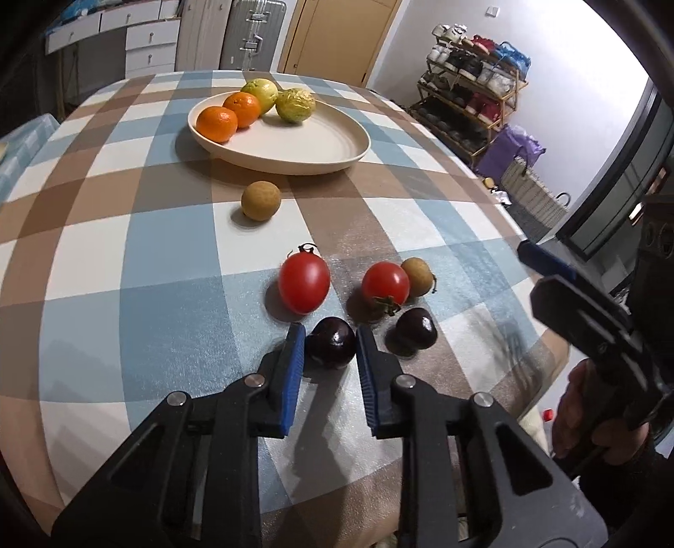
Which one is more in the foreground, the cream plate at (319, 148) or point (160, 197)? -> Point (160, 197), I think.
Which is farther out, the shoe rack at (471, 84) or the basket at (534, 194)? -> That would be the shoe rack.
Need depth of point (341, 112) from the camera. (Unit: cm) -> That's 34.0 centimeters.
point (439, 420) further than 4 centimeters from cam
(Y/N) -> Y
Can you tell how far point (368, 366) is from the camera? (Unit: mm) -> It's 89 millimeters away.
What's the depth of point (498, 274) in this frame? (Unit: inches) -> Roughly 10.5 inches from the viewpoint.
